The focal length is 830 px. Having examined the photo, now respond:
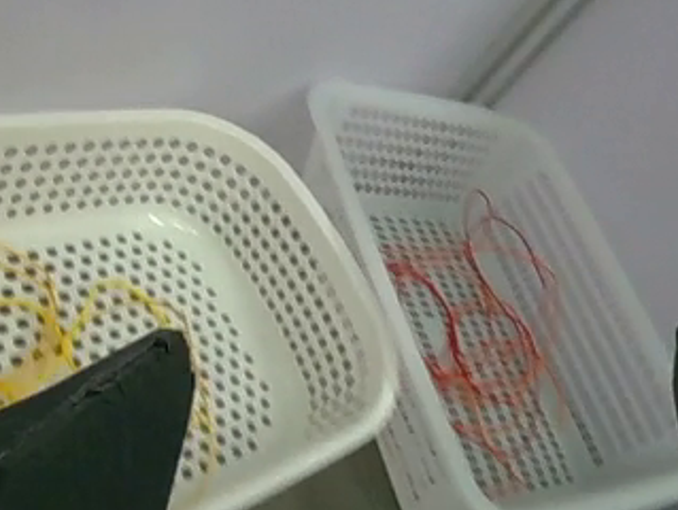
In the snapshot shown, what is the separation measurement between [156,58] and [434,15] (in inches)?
8.97

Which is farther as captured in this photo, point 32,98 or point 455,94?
point 455,94

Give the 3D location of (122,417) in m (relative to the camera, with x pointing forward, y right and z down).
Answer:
(0.121, -0.030, 0.023)

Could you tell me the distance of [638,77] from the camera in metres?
0.664

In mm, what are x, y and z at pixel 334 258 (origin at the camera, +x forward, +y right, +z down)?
(540, -2, 2)

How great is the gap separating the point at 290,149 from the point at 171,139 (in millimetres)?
119

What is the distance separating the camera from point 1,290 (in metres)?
0.499

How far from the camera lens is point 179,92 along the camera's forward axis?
0.542m

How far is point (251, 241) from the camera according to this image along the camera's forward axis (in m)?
0.581

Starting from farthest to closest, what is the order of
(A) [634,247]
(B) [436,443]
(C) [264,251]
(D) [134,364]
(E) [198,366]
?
(A) [634,247] → (C) [264,251] → (E) [198,366] → (B) [436,443] → (D) [134,364]

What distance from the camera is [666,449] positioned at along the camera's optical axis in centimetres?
61.1

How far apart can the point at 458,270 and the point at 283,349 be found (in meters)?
0.220

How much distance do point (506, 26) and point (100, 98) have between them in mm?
358

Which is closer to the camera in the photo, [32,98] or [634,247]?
[32,98]

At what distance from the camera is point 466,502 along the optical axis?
1.481 ft

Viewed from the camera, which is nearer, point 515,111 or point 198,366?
point 198,366

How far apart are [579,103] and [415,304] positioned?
22.9cm

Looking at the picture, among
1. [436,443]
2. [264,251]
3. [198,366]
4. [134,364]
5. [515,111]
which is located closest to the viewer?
[134,364]

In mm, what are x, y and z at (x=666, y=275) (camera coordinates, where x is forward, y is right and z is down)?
(679, 277, 17)

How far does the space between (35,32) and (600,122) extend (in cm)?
46.1

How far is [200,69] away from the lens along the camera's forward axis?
53.1cm

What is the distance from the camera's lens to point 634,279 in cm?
70.1

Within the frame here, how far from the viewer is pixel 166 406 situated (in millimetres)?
139
